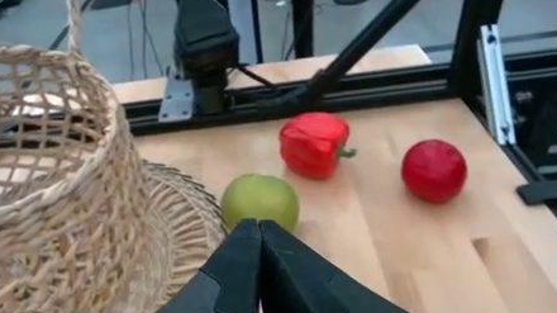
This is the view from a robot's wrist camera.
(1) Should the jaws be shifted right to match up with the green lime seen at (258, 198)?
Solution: Yes
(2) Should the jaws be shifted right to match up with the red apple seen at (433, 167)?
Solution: Yes
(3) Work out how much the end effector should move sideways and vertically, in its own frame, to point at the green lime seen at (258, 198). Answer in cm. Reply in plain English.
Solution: The alignment correction needed for the green lime seen at (258, 198) in gripper coordinates is 2.6 centimetres right and 10.6 centimetres down.
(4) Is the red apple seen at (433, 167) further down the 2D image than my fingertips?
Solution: No.
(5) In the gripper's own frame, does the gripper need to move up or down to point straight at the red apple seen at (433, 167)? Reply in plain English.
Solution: In the gripper frame, pointing straight at the red apple seen at (433, 167) requires the gripper to move down.
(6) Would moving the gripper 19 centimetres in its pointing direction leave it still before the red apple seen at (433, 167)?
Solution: Yes
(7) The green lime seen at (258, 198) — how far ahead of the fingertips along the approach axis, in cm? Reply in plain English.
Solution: The forward offset of the green lime seen at (258, 198) from the gripper's fingertips along the approach axis is 27.4 centimetres.
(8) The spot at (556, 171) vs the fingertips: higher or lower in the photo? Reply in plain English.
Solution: In the photo, the spot at (556, 171) appears higher than the fingertips.
